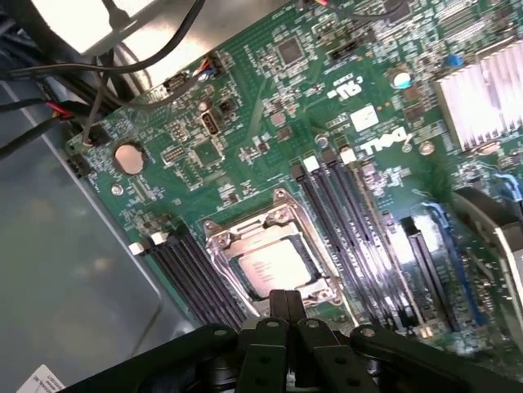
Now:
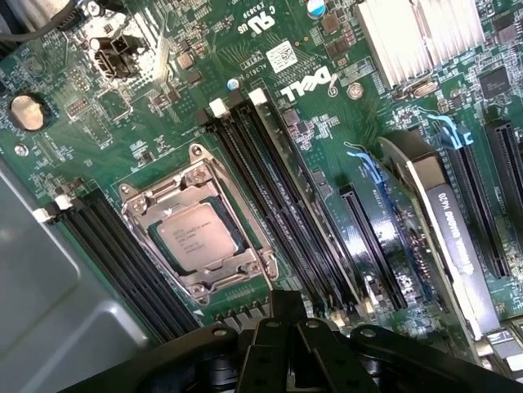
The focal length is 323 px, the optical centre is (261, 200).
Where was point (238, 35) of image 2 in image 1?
[327, 99]
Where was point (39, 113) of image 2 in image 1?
[140, 160]
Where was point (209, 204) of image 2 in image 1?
[288, 240]
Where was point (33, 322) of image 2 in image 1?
[134, 345]
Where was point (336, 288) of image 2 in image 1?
[395, 313]
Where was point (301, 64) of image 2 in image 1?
[381, 124]
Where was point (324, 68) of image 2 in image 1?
[401, 128]
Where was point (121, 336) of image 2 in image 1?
hidden
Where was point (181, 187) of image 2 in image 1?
[264, 226]
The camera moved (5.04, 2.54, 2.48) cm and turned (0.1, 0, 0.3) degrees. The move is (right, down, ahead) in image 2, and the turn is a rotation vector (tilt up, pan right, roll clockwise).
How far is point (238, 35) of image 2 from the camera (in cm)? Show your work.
Match in image 1: (327, 99)
Lens distortion: small
Without the rotation = (327, 99) rotated by (-0.1, 0, -0.3) degrees = (326, 99)
Disparity in x = 326 - 238 = 88 px
Pixels from centre = 326 - 261 = 65 px
Depth = (focal length × move right - pixels from centre × move ahead) / disparity = (323 × 5.04 - 65 × 2.48) / 88 = (1627.92 - 161.2) / 88 = 1466.72 / 88 = 16.7 cm
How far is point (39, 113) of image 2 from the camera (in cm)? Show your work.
Match in image 1: (140, 160)
Lens distortion: small
Without the rotation = (140, 160) rotated by (-0.1, 0, -0.3) degrees = (140, 161)
Disparity in x = 140 - 39 = 101 px
Pixels from centre = 140 - 261 = -121 px
Depth = (focal length × move right - pixels from centre × move ahead) / disparity = (323 × 5.04 - (-121) × 2.48) / 101 = (1627.92 - (-300.08)) / 101 = 1928 / 101 = 19.1 cm
